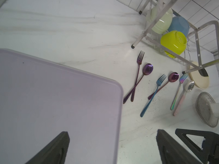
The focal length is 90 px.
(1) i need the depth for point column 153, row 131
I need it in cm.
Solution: 33.6 cm
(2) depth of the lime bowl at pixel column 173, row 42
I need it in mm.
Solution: 376 mm
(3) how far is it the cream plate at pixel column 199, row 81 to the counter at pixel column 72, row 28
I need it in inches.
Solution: 26.8 in
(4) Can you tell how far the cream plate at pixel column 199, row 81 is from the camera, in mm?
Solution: 523 mm
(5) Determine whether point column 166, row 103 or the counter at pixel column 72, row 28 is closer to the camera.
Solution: The counter at pixel column 72, row 28
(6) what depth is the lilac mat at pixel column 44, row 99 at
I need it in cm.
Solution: 24.2 cm
